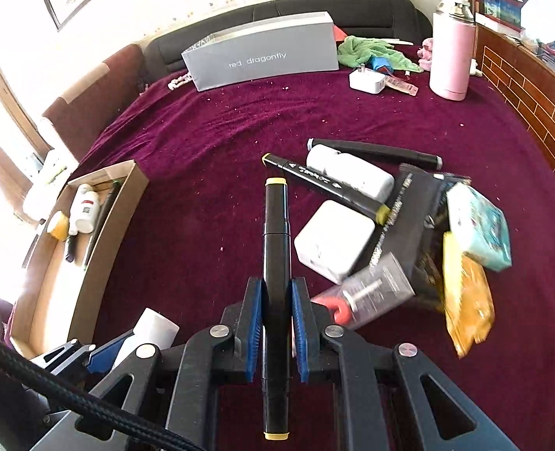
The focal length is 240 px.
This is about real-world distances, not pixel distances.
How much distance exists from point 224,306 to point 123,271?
128 mm

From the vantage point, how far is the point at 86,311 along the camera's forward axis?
0.170 metres

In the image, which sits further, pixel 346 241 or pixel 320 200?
pixel 320 200

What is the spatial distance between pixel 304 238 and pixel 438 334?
122 mm

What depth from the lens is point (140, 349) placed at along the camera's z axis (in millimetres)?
64

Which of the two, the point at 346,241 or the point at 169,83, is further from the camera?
the point at 169,83

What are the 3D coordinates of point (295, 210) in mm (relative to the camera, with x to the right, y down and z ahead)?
(15, -13, 210)

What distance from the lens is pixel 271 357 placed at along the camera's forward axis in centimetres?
9.6

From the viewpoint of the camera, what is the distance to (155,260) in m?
0.212

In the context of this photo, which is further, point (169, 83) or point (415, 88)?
point (169, 83)

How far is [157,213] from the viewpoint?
24.7 cm

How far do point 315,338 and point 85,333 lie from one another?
0.232 m

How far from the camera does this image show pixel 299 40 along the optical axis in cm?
30.9

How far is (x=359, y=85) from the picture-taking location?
0.295 meters

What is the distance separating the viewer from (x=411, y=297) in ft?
0.400

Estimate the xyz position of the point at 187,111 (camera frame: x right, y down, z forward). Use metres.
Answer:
(-0.156, -0.199, 0.366)

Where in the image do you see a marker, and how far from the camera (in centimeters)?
(275, 265), 11.3 centimeters

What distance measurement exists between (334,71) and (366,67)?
64 millimetres
